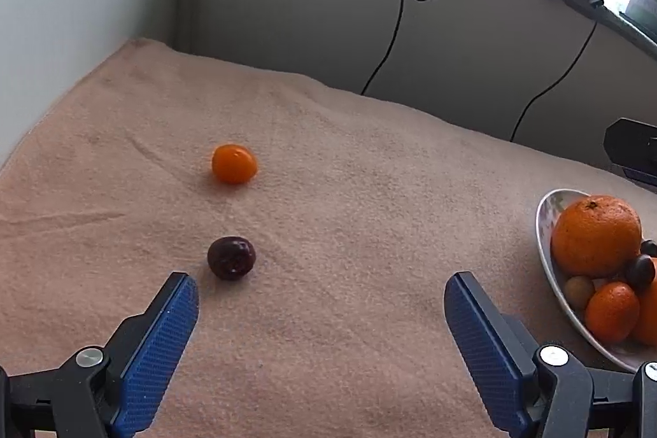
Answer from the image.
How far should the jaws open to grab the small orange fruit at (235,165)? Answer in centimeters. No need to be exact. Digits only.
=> 3
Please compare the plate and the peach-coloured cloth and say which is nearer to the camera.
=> peach-coloured cloth
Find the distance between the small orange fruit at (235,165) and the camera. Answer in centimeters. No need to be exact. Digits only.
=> 23
